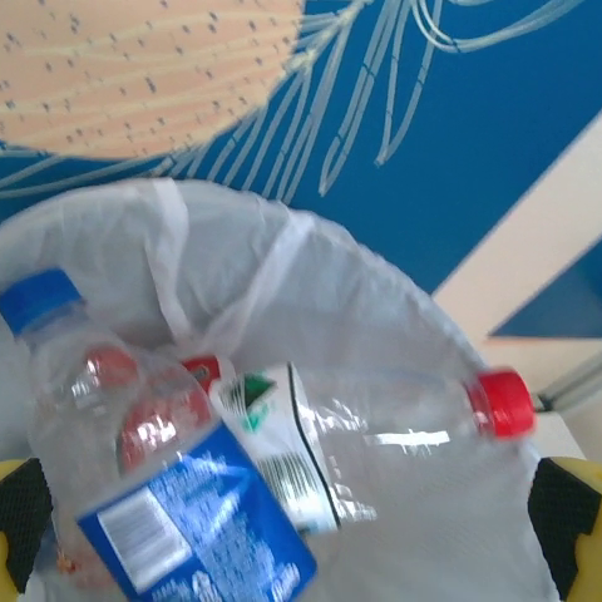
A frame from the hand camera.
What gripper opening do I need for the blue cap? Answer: 1.6 cm.
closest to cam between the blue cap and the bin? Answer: The blue cap.
